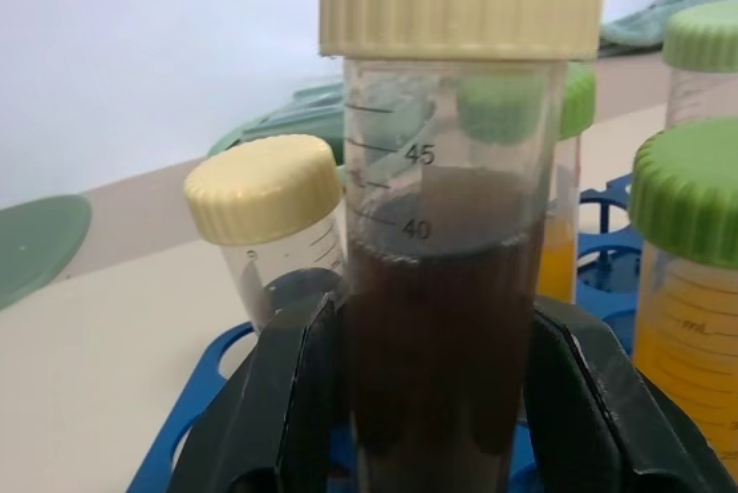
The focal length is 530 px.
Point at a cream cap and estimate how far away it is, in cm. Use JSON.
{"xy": [270, 188], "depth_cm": 11.1}
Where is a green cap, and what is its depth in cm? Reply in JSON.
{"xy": [714, 189], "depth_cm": 7.6}
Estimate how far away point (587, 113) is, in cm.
12.8
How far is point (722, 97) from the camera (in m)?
0.146
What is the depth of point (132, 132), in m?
0.490
